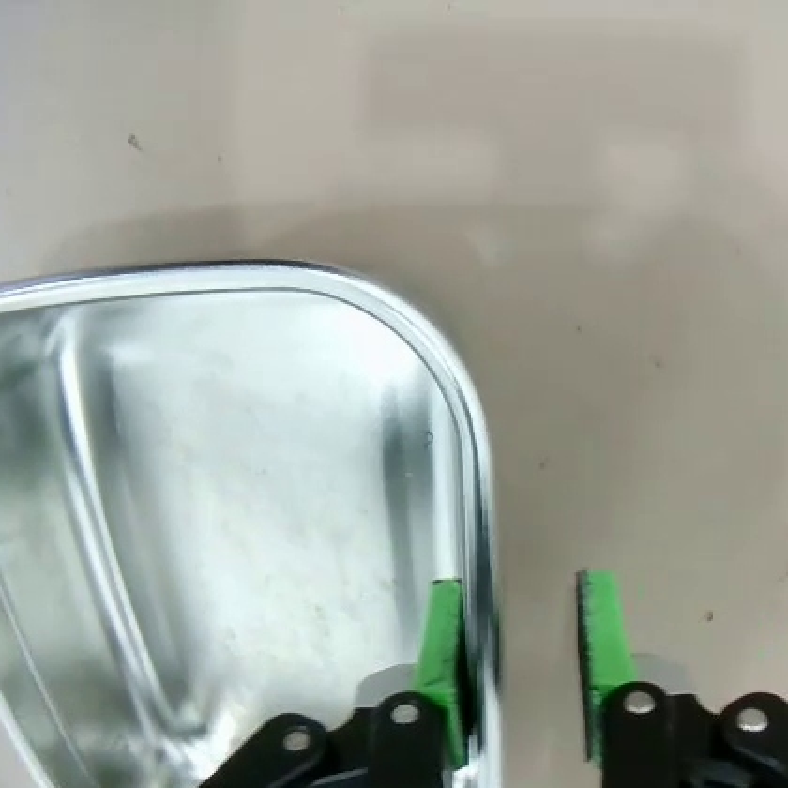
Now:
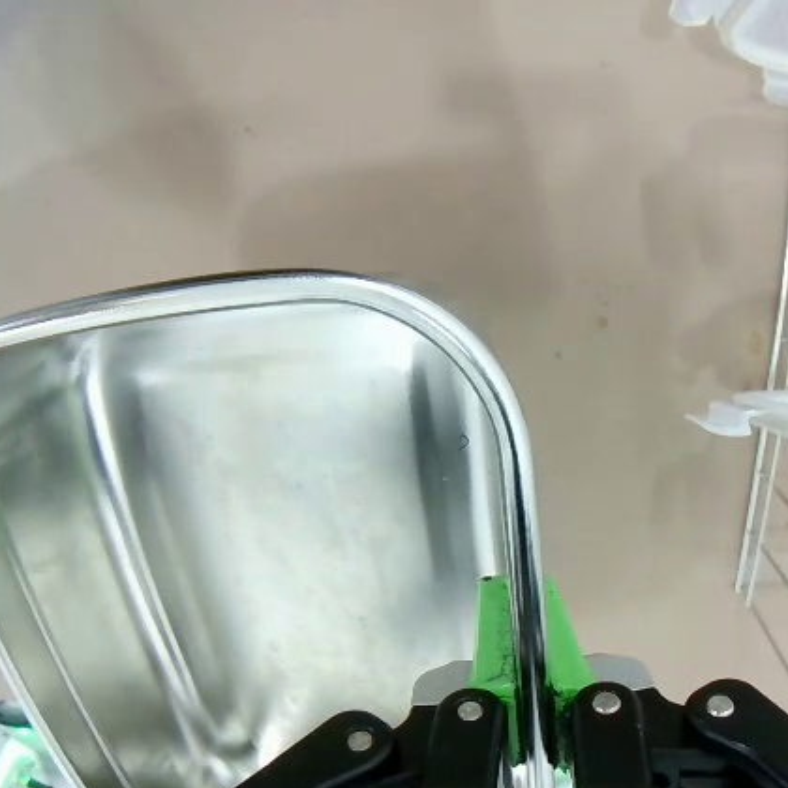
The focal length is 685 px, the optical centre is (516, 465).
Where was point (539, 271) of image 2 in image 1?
[701, 479]
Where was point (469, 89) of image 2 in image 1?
[604, 83]
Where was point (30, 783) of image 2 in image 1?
out of view
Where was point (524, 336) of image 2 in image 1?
[653, 589]
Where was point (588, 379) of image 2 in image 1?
[747, 654]
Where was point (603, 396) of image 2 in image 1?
[764, 676]
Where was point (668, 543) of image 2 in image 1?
out of view
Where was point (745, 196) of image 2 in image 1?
out of view
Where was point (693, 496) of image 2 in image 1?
out of view
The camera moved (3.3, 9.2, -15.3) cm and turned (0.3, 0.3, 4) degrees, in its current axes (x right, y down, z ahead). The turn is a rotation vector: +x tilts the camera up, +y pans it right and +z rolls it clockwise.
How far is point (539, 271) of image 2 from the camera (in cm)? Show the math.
Same point in image 1: (701, 479)
Lens distortion: small
Without the rotation = (701, 479) rotated by (-0.3, -0.3, -4) degrees = (698, 470)
Disparity in y = 470 - 271 = 199 px
Pixels from centre = 470 - 465 = 5 px
Depth = (focal length * move down - pixels from centre * move ahead) / disparity = (685 * 9.2 - 5 * (-15.3)) / 199 = (6302 - (-76.5)) / 199 = 6378.5 / 199 = 32.1 cm
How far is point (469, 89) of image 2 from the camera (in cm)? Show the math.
Same point in image 1: (604, 83)
Lens distortion: too large to triangulate
Depth by eye ≈ 27.6 cm
